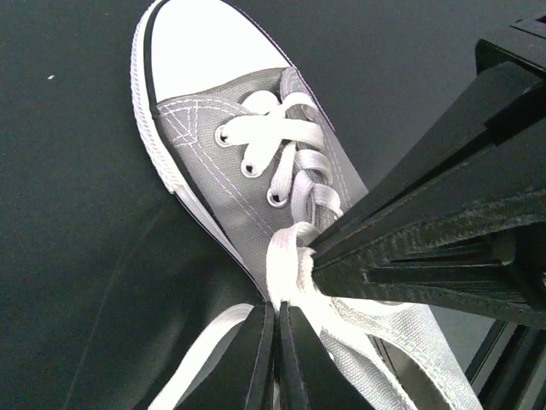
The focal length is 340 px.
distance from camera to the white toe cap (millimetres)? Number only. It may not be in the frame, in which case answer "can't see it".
147
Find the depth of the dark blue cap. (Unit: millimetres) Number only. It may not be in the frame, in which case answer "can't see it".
can't see it
